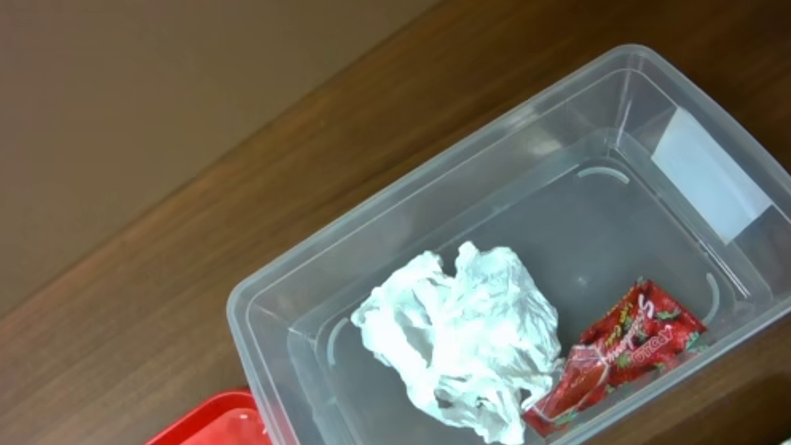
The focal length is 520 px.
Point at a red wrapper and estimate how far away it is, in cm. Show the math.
Location: (637, 342)
Endpoints: (543, 434), (679, 303)
Span in pixels = √((679 - 543)² + (434 - 303)²) = 189 px
Actual span ≈ 13.2 cm
Depth = focal length × actual span / span in pixels = 520 × 13.2 / 189 = 36.3 cm
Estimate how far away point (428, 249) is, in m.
0.414
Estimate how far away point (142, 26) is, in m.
0.363
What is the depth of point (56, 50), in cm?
34.6
